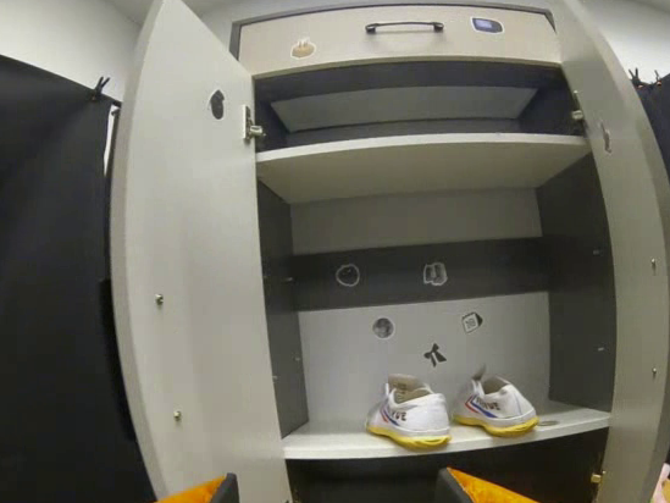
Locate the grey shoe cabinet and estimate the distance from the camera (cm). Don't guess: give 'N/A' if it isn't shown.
(410, 158), 56 cm
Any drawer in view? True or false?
True.
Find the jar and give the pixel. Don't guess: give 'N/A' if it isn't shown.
N/A
